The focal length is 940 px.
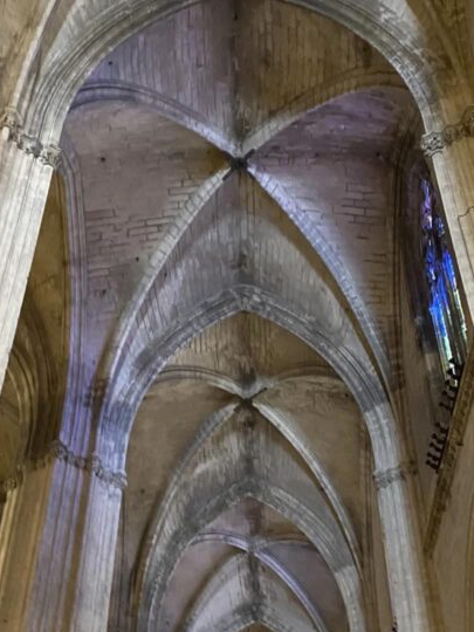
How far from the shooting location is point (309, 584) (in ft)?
61.0

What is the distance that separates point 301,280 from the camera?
41.0 feet

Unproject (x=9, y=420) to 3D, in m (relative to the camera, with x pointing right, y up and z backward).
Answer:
(-3.35, -1.54, -13.77)

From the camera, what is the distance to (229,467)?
53.4ft

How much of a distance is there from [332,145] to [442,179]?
15.7ft

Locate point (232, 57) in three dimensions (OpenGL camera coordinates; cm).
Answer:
(-6, 302, -1099)

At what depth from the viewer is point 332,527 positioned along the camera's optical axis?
1544 centimetres

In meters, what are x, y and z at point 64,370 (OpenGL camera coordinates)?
(-2.09, -0.66, -11.37)

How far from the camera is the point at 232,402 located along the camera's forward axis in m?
15.1

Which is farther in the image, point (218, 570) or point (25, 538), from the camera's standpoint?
point (218, 570)

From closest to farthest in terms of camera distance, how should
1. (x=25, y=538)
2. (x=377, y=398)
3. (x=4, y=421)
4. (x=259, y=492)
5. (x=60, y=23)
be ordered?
(x=60, y=23) < (x=25, y=538) < (x=377, y=398) < (x=4, y=421) < (x=259, y=492)

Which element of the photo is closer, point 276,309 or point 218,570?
point 276,309

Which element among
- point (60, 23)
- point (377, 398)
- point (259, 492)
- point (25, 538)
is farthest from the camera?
point (259, 492)

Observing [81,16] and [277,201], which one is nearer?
[81,16]

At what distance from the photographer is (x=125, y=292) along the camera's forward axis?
38.9ft

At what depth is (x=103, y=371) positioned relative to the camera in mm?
11592

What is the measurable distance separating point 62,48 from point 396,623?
6.50 metres

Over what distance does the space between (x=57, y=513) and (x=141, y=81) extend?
15.9ft

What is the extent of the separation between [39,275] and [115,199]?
1.37 m

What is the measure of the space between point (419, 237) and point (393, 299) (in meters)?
0.98

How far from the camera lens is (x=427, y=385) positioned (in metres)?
10.3

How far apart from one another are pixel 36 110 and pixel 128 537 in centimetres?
935

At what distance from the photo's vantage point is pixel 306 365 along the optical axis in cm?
1424
